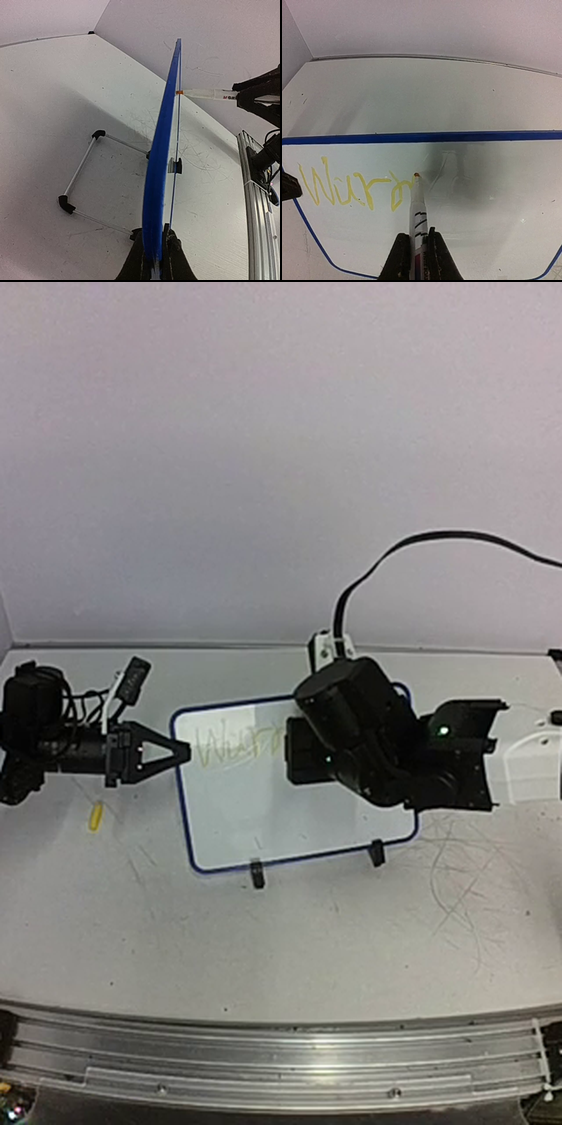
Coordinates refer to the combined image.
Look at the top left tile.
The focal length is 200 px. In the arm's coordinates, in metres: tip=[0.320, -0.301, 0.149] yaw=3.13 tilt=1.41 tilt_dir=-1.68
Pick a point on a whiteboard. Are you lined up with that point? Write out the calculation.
Whiteboard: pixel (157, 193)
Going straight down, the gripper lands at: (88, 278)
Error right in the image ≈ -0.027 m, after correcting for the viewing angle (in raw pixels, the point is right of the landing spot)
Error up in the image ≈ -0.009 m, after correcting for the viewing angle (in raw pixels, the point is above the landing spot)
Image right, in the arm's axes = (cos(yaw), sin(yaw)) = (cos(3.13), sin(3.13)) = (-1.000, 0.012)
Image up, in the arm's axes = (-sin(yaw), cos(yaw)) = (-0.012, -1.000)
Move = error right × image right + error up × image up = -0.027 × (-1.000, 0.012) + (-0.009) × (-0.012, -1.000) = (0.027, 0.009) m
New position = tip + move = (0.320, -0.301) + (0.027, 0.009) = (0.347, -0.292) m
Distance to move = √(0.027² + 0.009²) = 0.028 m
Lined up (within 0.02 m)? 0.028 ≥ 0.02, so no
